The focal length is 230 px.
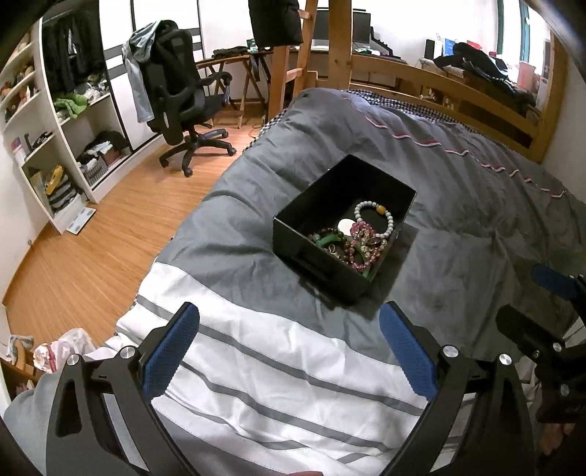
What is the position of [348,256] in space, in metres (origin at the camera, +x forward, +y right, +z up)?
(0.281, 0.072, -0.016)

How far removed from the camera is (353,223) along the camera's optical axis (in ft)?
1.006

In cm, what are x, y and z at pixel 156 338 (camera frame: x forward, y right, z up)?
(7.3, -5.4, -3.8)

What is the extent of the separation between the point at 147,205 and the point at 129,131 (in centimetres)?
94.2

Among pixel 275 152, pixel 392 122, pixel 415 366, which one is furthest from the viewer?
pixel 392 122

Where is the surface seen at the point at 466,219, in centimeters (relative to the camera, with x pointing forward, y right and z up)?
(32.3, 32.4, 4.5)

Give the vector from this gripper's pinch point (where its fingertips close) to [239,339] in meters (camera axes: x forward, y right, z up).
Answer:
(0.046, -0.044, -0.047)

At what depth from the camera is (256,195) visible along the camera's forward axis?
0.287m

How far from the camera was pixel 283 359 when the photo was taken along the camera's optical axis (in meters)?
0.173

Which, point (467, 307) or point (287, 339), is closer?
point (287, 339)

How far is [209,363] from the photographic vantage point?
6.54 inches

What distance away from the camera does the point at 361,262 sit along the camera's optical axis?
10.85 inches

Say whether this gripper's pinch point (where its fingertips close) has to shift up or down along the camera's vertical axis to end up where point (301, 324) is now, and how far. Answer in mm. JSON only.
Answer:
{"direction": "down", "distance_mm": 44}

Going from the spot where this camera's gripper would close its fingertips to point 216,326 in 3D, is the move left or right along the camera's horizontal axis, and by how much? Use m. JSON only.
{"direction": "left", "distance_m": 0.064}

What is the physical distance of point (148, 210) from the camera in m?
1.182

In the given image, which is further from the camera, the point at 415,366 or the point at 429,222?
the point at 429,222

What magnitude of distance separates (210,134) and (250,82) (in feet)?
2.609

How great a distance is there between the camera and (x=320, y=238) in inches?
11.38

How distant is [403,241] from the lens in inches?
11.66

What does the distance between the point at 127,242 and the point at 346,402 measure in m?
1.306

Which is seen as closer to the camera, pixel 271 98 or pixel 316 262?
pixel 316 262

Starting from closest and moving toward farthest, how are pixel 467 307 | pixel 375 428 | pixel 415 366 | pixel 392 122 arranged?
1. pixel 415 366
2. pixel 375 428
3. pixel 467 307
4. pixel 392 122

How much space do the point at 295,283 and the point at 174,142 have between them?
4.677 ft

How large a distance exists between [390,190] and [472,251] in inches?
7.01

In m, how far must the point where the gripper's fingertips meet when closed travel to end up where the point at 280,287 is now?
0.108

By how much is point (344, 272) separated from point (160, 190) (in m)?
1.471

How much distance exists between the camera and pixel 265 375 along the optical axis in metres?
0.170
